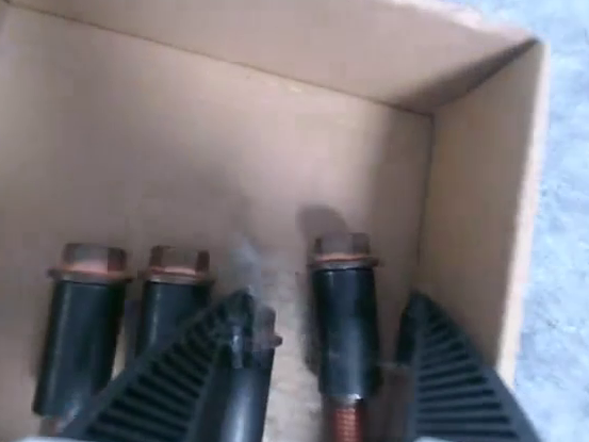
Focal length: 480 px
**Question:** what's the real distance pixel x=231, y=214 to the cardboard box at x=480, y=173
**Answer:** approx. 7 cm

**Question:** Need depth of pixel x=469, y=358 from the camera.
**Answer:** approx. 10 cm

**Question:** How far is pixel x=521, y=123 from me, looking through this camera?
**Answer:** approx. 12 cm

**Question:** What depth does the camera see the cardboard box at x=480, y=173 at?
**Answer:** approx. 13 cm

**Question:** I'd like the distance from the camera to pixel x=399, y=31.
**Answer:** approx. 12 cm

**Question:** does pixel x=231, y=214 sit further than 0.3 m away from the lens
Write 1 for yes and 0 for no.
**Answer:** 0

